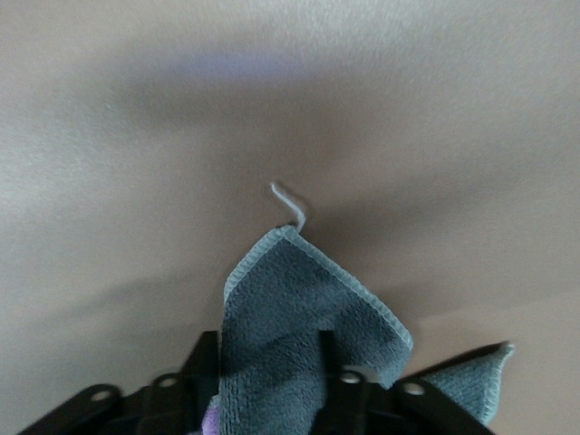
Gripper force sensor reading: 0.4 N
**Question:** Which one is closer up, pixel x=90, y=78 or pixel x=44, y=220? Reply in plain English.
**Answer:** Pixel x=90, y=78, by the look of it.

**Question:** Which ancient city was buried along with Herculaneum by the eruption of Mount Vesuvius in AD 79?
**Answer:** Pompeii was buried along with Herculaneum in that eruption.

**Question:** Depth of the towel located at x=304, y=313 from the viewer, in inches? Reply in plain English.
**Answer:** It's about 5.9 in away.

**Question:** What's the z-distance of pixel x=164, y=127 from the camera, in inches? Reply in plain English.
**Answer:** 5.3 in from the camera.

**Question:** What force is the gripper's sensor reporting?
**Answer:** The gripper's force sensor is reporting 0.4 N.

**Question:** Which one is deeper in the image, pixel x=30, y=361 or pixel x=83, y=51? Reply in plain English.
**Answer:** Pixel x=30, y=361 is further.

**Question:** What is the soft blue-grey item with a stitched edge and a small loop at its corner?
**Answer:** It looks like a cloth or small towel.

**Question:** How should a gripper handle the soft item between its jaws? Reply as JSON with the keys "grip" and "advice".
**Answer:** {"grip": "gentle but secure pinch", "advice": "Hold several layers of the fabric and lift slowly so that it doesn't slip or snag."}

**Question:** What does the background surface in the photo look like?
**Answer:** It is a plain, smooth, beige-grey surface with soft shadows across it.

